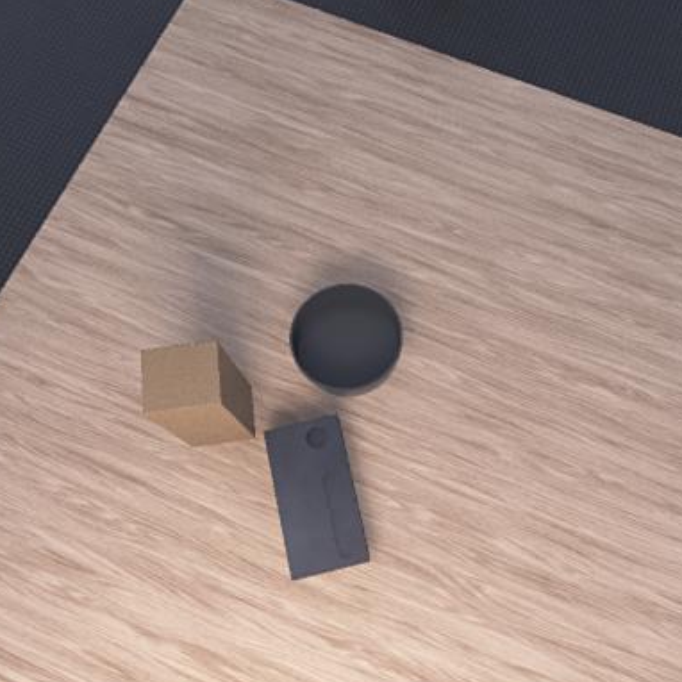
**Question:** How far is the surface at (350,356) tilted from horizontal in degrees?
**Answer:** 0 degrees

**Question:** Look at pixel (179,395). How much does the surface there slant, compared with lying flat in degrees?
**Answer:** 0 degrees

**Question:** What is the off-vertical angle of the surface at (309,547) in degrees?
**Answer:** 90 degrees

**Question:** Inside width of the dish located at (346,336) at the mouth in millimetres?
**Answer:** 137 mm

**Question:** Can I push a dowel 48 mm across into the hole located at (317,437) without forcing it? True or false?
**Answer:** false

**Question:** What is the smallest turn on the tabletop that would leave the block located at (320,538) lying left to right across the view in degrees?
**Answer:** 78 degrees

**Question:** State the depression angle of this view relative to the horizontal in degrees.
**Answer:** 71 degrees

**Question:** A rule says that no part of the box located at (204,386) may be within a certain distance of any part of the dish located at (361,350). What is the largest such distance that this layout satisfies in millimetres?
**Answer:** 64 mm

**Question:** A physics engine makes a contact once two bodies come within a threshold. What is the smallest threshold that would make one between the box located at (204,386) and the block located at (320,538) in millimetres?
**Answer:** 15 mm

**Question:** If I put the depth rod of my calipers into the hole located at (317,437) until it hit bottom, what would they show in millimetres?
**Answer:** 10 mm

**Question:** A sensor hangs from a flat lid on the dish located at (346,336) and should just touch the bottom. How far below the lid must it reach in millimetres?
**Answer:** 41 mm

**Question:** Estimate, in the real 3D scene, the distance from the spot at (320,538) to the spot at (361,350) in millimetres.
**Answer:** 247 mm

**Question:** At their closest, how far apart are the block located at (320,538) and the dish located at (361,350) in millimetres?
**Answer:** 27 mm

